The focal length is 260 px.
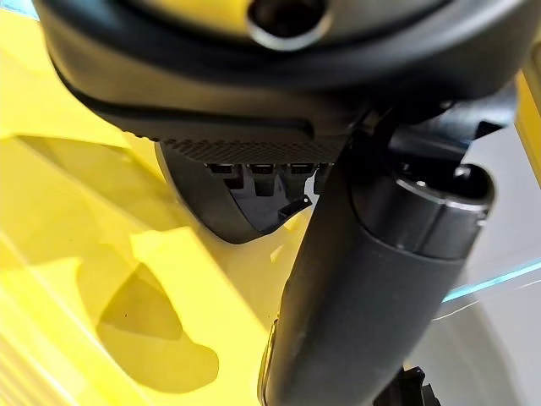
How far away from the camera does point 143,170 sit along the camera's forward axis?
209 millimetres

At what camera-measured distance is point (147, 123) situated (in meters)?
0.06

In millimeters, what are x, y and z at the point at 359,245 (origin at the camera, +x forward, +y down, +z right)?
(65, 8, 20)

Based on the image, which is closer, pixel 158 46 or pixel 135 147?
pixel 158 46

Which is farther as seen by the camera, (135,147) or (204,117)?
(135,147)

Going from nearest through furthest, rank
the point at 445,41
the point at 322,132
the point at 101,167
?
the point at 445,41 < the point at 322,132 < the point at 101,167

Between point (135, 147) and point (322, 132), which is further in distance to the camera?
point (135, 147)

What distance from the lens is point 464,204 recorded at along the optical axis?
56 millimetres

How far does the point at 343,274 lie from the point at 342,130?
0.124 feet

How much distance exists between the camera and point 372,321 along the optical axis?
0.07 m

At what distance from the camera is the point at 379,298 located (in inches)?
2.65

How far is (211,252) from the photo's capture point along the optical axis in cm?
23.2

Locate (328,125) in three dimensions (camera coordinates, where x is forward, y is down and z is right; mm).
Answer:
(62, -22, 11)

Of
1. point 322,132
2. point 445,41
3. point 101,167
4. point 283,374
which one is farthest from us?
point 101,167

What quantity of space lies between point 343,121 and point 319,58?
17 mm

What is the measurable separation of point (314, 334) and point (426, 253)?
4.1cm

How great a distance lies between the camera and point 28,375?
0.12 metres

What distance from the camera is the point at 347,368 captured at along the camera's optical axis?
0.08m

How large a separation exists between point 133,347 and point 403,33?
180 millimetres

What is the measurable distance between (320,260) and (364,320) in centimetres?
2.0

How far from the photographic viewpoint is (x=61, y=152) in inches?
6.17

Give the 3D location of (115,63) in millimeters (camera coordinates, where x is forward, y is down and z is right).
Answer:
(46, -28, -31)

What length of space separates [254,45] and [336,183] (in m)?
0.04
